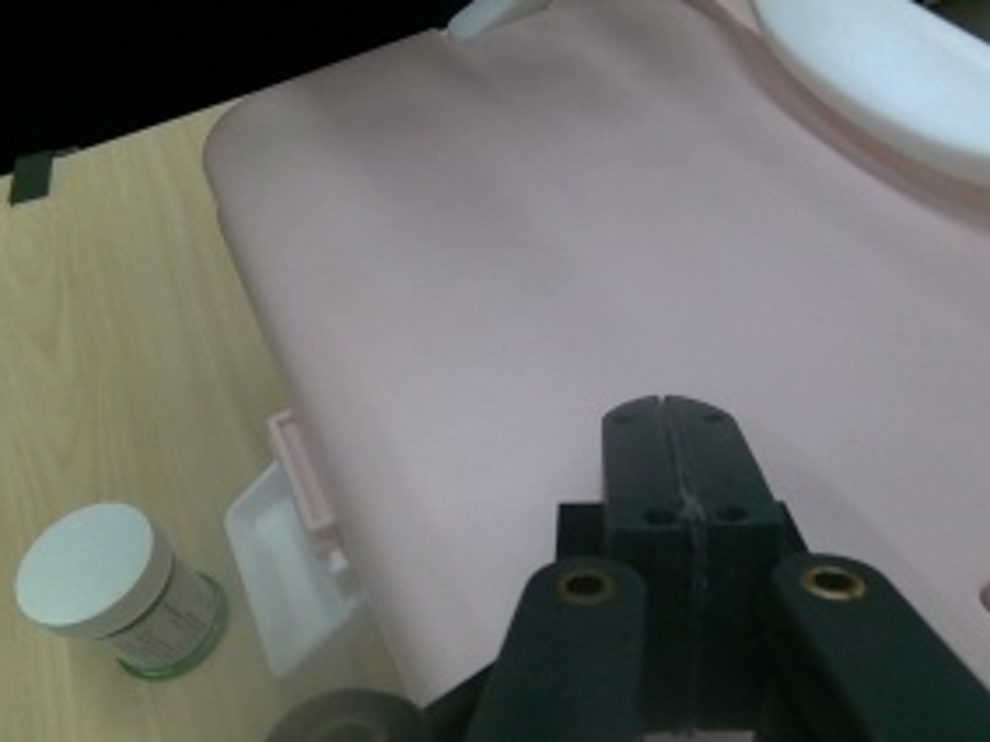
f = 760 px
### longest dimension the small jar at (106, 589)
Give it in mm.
62mm

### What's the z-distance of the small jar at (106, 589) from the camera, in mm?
221mm

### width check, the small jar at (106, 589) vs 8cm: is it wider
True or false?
false

